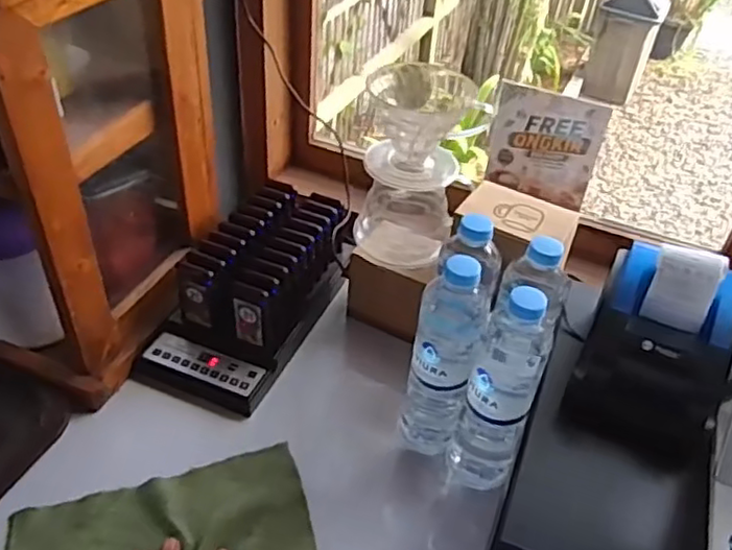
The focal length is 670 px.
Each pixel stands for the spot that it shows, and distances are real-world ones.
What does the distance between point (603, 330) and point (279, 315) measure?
34.3cm

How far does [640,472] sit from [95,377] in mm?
554

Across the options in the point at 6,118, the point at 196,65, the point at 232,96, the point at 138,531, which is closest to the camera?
the point at 6,118

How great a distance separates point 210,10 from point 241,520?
0.544 m

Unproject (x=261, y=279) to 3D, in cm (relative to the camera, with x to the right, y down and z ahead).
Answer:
(-11.4, 0.5, 73.2)

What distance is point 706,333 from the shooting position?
2.014 ft

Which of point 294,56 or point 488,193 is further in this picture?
point 294,56

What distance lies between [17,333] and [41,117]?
282mm

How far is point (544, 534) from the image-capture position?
2.030ft

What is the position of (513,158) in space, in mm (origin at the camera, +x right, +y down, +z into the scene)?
(215, -171, 979)

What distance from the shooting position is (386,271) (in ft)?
2.642

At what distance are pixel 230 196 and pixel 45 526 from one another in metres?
0.485

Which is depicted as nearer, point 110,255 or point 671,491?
point 671,491

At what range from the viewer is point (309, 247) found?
788mm

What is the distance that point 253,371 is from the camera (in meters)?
0.743

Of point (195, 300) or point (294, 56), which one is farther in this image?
point (294, 56)

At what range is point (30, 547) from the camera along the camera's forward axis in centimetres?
59.9

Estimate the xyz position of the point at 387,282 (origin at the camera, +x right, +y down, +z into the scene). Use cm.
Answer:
(2.7, 0.9, 81.0)

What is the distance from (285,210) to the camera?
0.840m

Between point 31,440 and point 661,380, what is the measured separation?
1.998ft

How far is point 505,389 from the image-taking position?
1.931 feet

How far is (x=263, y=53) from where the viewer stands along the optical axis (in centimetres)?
86.3

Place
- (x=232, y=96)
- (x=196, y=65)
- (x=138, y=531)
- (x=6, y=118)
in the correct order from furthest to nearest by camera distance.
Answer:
(x=232, y=96) → (x=196, y=65) → (x=138, y=531) → (x=6, y=118)
